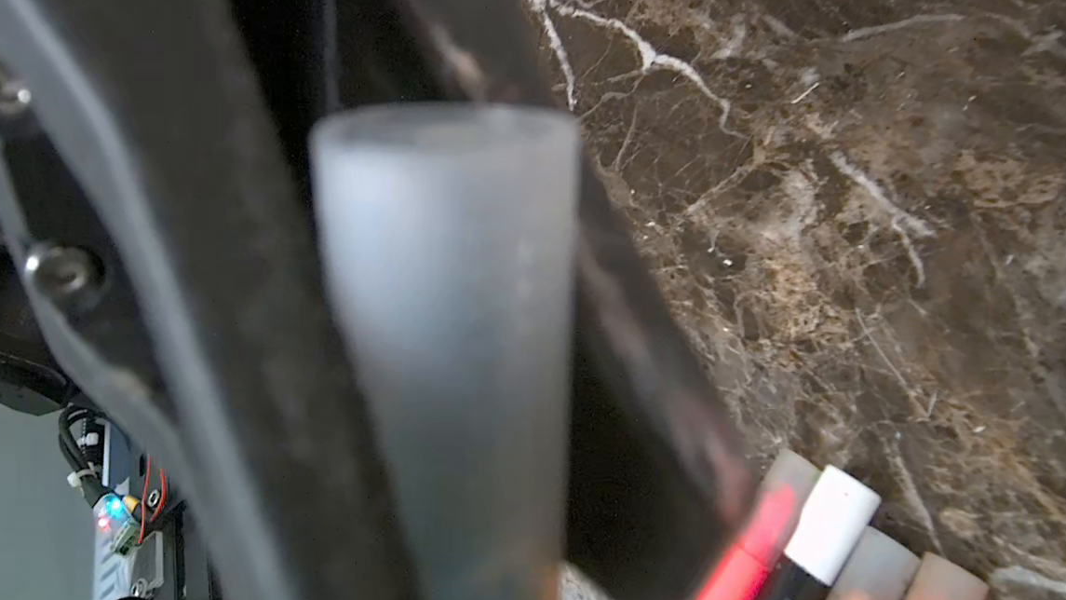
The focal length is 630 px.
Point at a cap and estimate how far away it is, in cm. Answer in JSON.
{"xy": [837, 511], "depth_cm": 20.0}
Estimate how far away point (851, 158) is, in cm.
25.3
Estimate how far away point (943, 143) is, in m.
0.236
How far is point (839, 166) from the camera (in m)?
0.254
